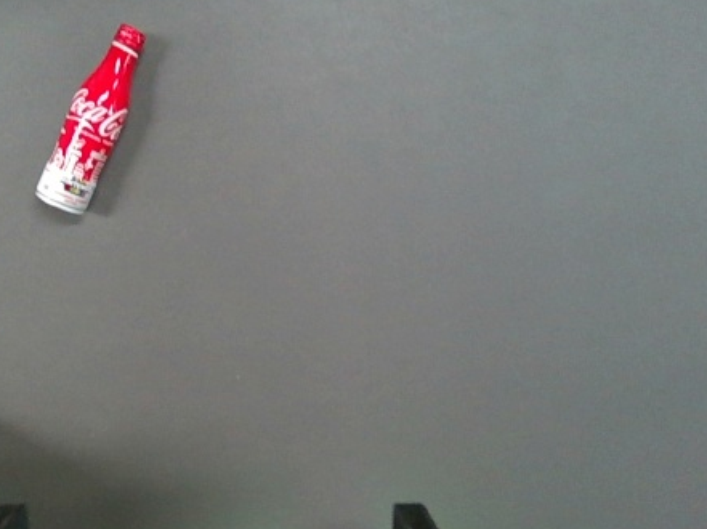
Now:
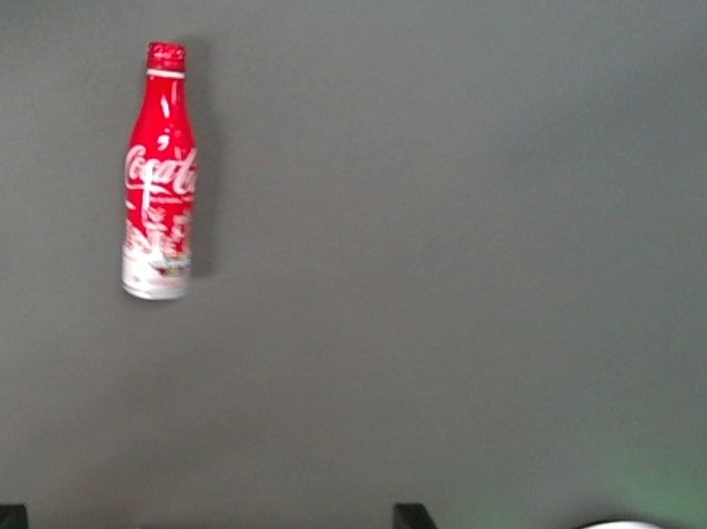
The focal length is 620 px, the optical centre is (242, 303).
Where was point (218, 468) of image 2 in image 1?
[55, 376]
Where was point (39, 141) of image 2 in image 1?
[18, 64]
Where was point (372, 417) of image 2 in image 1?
[192, 378]
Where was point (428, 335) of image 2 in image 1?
[256, 325]
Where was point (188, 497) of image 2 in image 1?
[21, 392]
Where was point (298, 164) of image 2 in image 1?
[201, 154]
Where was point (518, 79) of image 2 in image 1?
[377, 153]
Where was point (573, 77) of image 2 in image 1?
[415, 167]
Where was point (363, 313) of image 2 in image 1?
[212, 288]
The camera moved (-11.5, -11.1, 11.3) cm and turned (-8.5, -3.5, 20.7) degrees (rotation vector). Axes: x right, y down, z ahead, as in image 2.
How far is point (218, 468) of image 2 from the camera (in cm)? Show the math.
In image 1: (55, 376)
Lens distortion: small
Without the rotation = (55, 376) rotated by (8.5, 3.5, -20.7) degrees = (118, 338)
Disparity in y = 338 − 468 = -130 px
Pixels from centre = 338 − 303 = 35 px
Depth = (focal length × move down − pixels from centre × move ahead) / disparity = (620 × (-11.1) − 35 × 11.3) / (-130) = (-6882 − 395.5) / (-130) = -7277.5 / (-130) = 56.0 cm
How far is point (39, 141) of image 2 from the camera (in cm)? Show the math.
In image 1: (18, 64)
Lens distortion: small
Without the rotation = (18, 64) rotated by (8.5, 3.5, -20.7) degrees = (-41, 55)
Disparity in y = 55 − 141 = -86 px
Pixels from centre = 55 − 303 = -248 px
Depth = (focal length × move down − pixels from centre × move ahead) / disparity = (620 × (-11.1) − (-248) × 11.3) / (-86) = (-6882 − (-2802.4)) / (-86) = -4079.6 / (-86) = 47.4 cm
